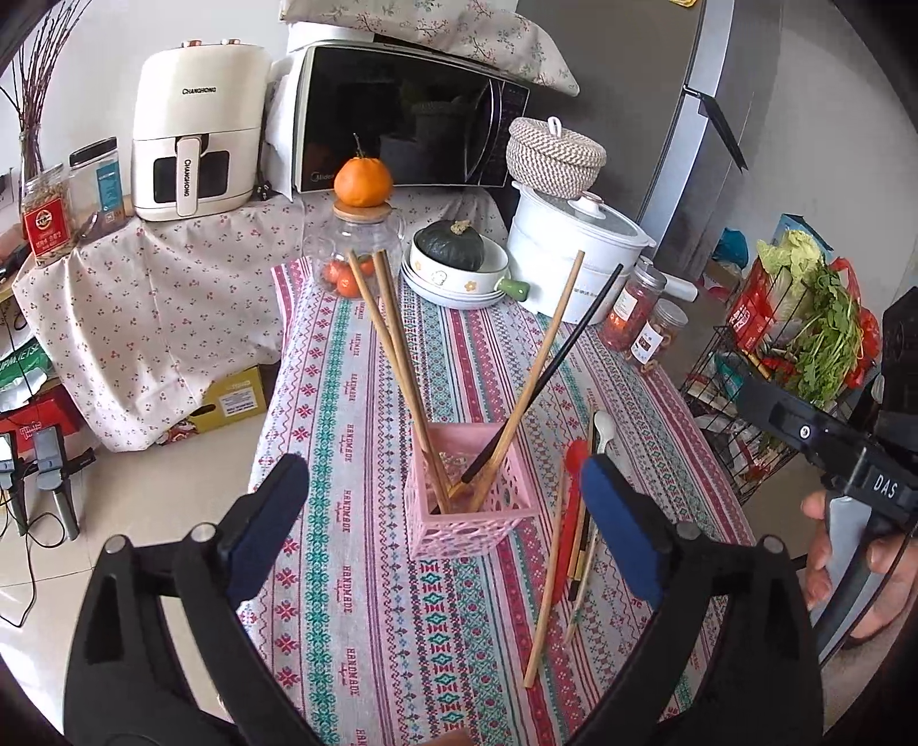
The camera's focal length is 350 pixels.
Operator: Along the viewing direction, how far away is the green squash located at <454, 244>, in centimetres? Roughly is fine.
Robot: ~47 centimetres
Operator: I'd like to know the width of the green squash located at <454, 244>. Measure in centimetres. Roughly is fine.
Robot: ~10 centimetres
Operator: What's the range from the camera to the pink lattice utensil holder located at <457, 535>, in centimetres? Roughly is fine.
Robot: ~22 centimetres
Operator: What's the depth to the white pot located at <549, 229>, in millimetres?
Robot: ~462 millimetres
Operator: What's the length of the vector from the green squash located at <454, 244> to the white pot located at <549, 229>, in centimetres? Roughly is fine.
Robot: ~14 centimetres
